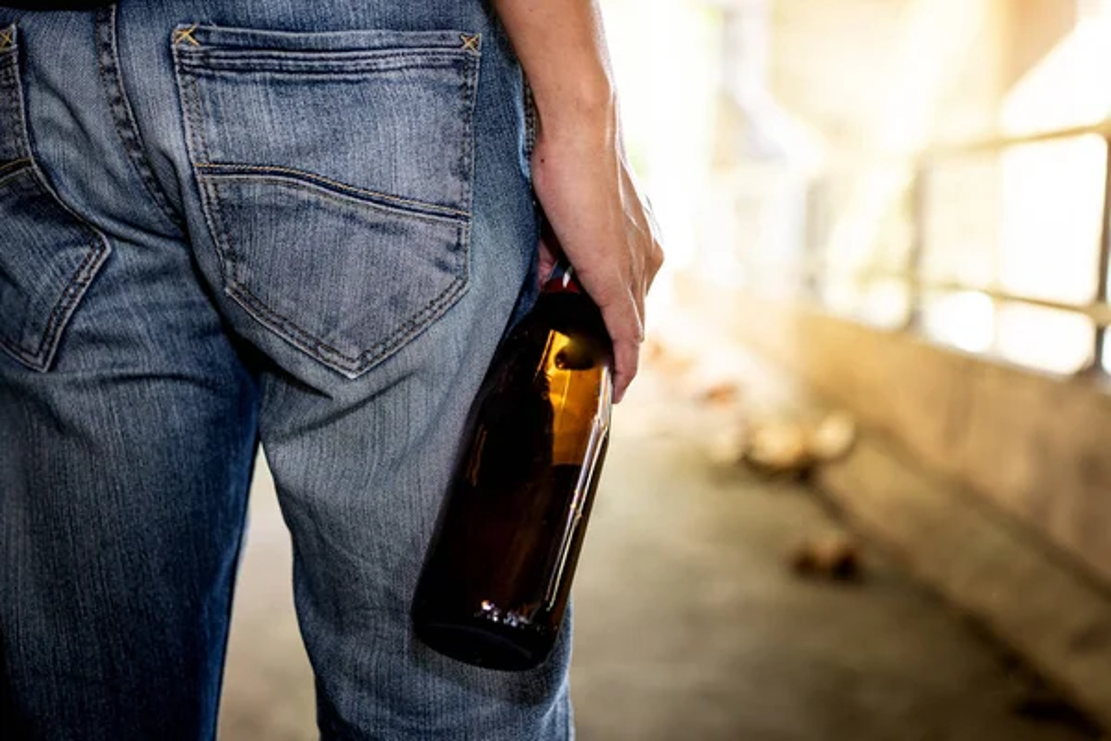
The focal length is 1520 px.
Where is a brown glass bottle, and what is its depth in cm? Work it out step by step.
Location: (521, 488)
Endpoints: (473, 662), (576, 284)
Span in the image = sqrt((576 - 473)^2 + (662 - 284)^2) = 392 px
True span ≈ 20.4 cm
Depth = focal length * true span / span in the image = 1520 * 20.4 / 392 = 79.1 cm
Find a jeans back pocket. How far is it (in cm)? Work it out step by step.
Location: (334, 178)
Endpoints: (286, 34), (389, 352)
Span in the image = sqrt((389 - 286)^2 + (352 - 34)^2) = 334 px
True span ≈ 16.7 cm
Depth = focal length * true span / span in the image = 1520 * 16.7 / 334 = 76.0 cm
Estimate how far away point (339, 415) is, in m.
0.791
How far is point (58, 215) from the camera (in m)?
0.798
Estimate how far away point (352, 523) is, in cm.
79.0
